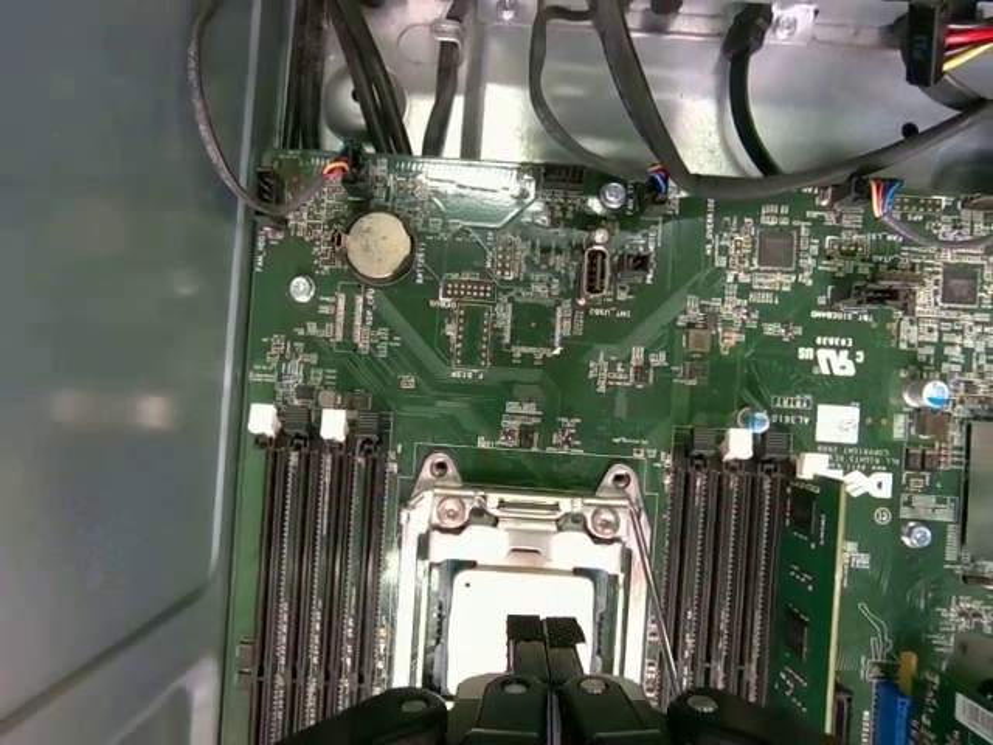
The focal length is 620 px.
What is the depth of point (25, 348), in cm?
10.6
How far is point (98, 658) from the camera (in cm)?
13.1
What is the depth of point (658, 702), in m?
0.187
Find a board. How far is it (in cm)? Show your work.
Position in the image: (784, 309)
Opposite edges: (242, 450), (967, 450)
Size in the image = 967 - 242 = 725 px
Actual size: about 22.5 cm
Depth = focal length * actual size / size in the image = 620 * 22.5 / 725 = 19.2 cm
